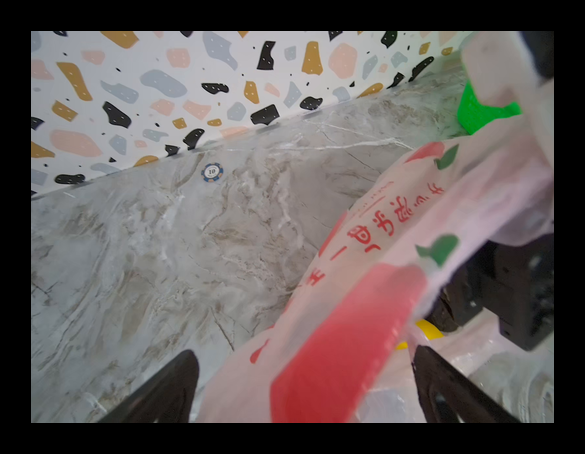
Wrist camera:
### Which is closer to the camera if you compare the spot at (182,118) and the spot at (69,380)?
the spot at (69,380)

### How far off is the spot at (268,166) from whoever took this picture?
411 millimetres

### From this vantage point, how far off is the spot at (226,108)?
434 millimetres

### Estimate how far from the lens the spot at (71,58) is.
327 millimetres

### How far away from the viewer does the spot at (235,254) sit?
345 millimetres

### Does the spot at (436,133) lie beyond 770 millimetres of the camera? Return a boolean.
false

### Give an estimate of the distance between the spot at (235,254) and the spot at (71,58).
328 millimetres

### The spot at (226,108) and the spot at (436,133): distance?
394 millimetres

